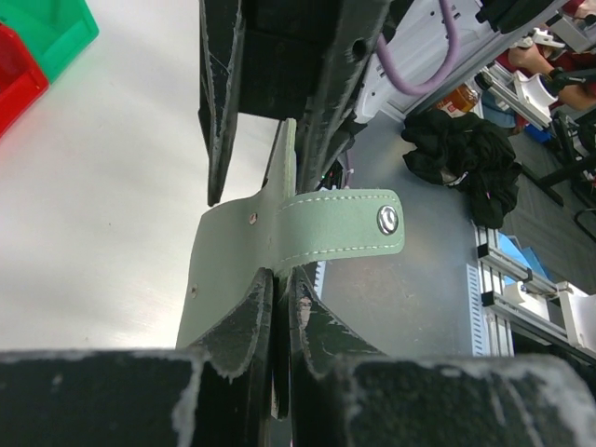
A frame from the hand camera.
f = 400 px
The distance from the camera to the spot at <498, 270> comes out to 34.7 inches.
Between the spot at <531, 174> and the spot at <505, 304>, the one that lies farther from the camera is the spot at <531, 174>.
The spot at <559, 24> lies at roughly 34.2 inches from the camera.
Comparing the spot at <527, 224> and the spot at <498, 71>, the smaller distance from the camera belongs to the spot at <498, 71>.
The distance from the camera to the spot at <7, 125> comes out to 16.8 inches.
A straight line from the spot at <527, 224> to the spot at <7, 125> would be 125.6 inches long.
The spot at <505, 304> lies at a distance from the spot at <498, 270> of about 3.7 inches.
